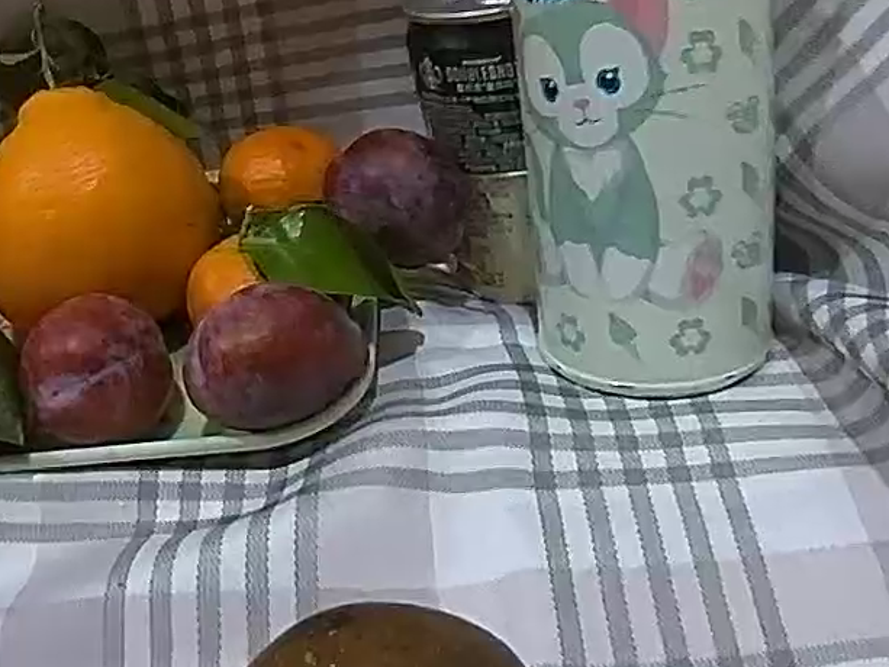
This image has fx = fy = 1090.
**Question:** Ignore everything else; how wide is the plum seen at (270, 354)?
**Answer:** Roughly 42mm.

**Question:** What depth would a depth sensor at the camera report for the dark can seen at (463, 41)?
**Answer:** I'd estimate 280mm.

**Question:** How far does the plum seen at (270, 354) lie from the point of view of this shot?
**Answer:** About 250mm from the camera.

